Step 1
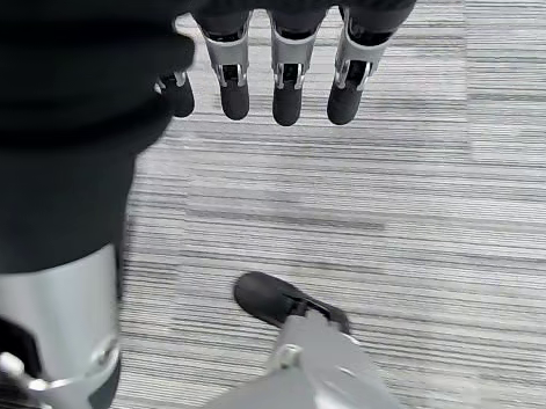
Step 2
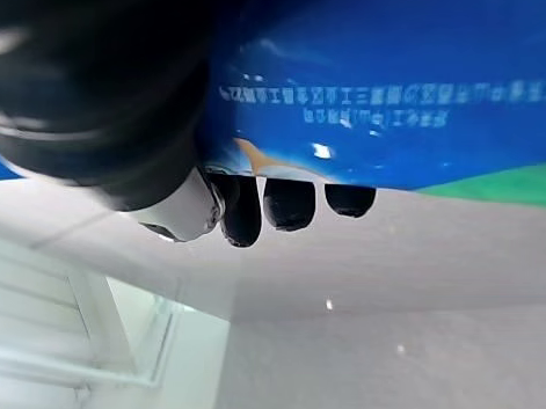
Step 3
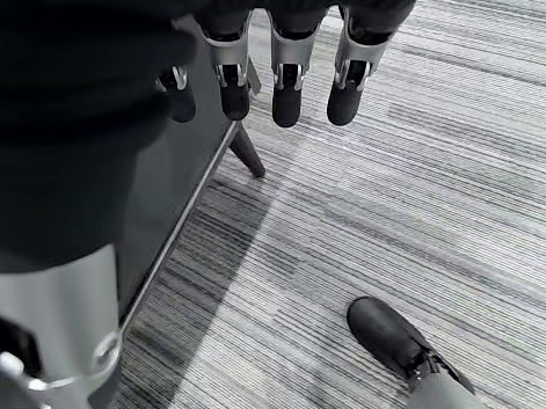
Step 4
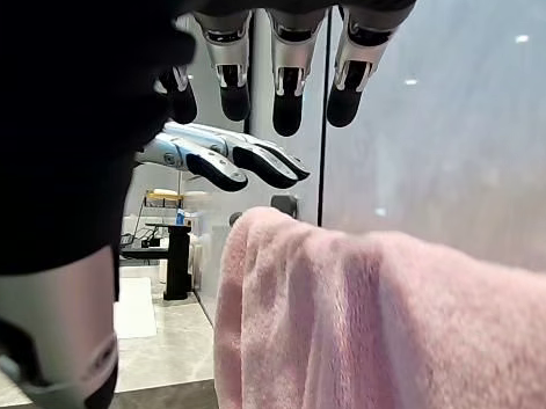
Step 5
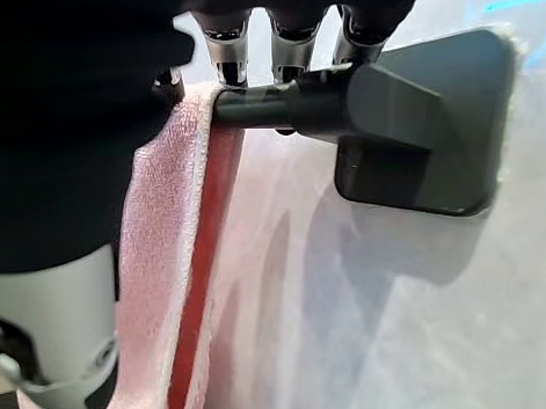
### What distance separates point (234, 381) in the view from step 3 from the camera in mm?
568

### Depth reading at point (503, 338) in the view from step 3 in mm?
514

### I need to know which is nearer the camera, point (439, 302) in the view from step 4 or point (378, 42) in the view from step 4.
point (439, 302) in the view from step 4

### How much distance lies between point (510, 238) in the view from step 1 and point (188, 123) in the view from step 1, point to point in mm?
568

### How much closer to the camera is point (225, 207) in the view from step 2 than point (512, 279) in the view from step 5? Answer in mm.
44

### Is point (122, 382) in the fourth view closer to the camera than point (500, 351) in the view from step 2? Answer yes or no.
Yes.

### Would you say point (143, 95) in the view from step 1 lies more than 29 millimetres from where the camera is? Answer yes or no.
Yes.

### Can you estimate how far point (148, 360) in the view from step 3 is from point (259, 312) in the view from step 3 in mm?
204

